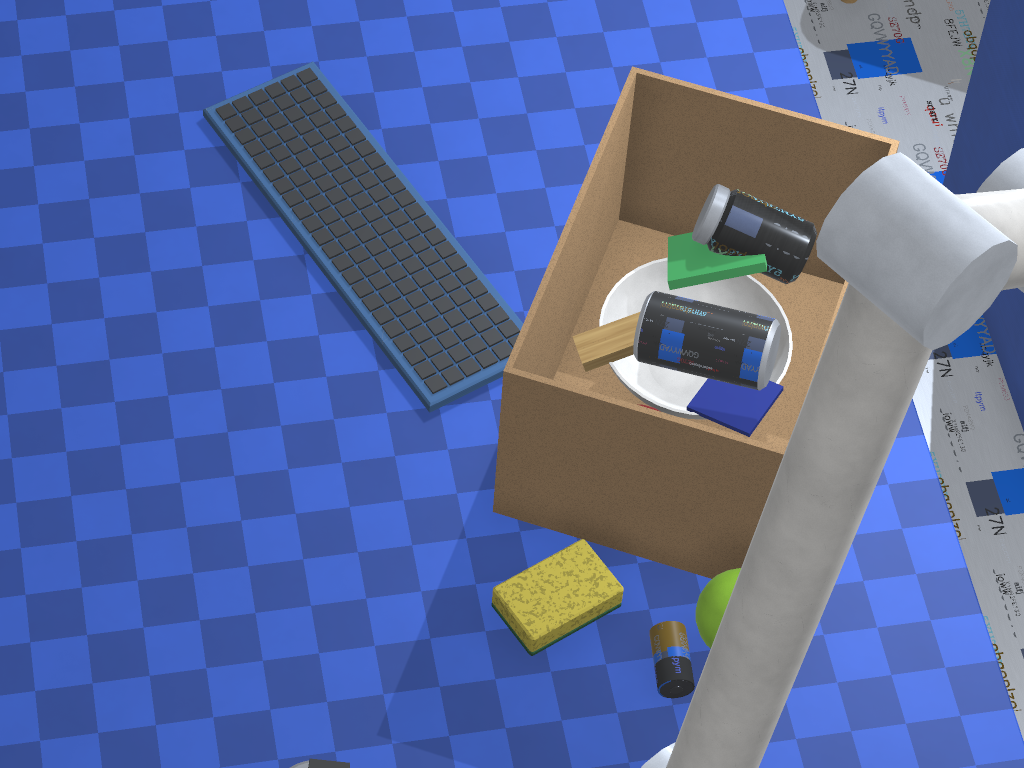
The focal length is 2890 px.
From this vantage point, how far off is the jar at 755,232?
Answer:
It's 8.8 feet away.
Report the depth value at the block at 607,342.
Answer:
It's roughly 8.7 feet from the lens.
What's the as-the-crow-flies distance from the jar at 755,232 to the battery at 671,659?
Answer:
I get 1.4 feet.
